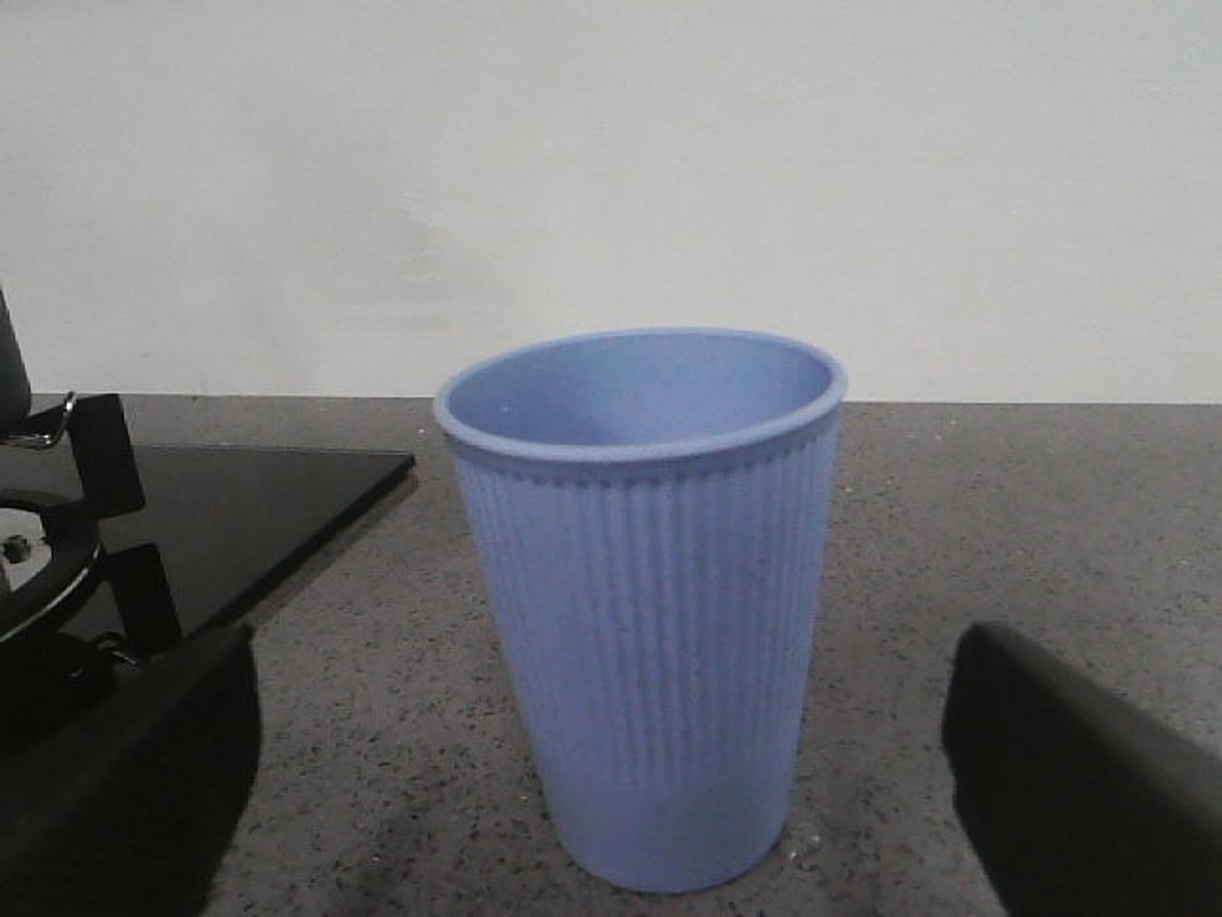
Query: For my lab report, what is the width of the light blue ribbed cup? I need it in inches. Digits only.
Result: 2.6
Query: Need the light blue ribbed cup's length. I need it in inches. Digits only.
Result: 4.9
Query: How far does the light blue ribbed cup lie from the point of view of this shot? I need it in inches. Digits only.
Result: 6.1
